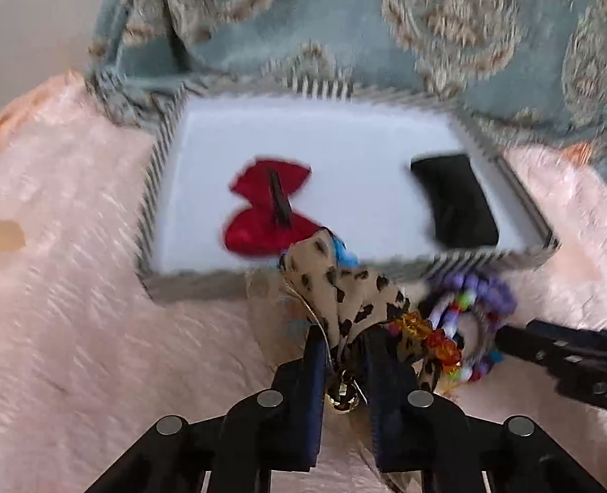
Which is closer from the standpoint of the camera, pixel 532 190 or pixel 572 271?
pixel 572 271

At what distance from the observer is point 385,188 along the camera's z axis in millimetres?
285

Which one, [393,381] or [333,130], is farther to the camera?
[333,130]

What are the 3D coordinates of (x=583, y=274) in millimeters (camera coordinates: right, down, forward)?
(302, 30, 259)

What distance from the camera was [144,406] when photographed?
0.15m

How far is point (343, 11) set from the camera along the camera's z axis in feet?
1.06

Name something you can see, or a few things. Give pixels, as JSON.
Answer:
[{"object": "small tan tag", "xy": [2, 236]}]

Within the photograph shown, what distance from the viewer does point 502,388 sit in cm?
17.5

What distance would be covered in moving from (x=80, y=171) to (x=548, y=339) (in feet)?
1.30

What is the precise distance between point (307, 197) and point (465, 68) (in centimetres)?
31.1

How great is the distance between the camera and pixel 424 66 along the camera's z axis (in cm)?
35.6

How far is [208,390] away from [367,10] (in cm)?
42.1

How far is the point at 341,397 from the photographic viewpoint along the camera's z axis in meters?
0.11

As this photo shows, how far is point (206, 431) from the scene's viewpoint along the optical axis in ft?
0.23

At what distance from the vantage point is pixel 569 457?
41 millimetres

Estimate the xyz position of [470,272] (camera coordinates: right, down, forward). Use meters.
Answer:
(0.125, 0.020, 0.224)

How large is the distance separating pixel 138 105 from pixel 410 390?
1.249 feet

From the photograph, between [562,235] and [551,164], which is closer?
[562,235]
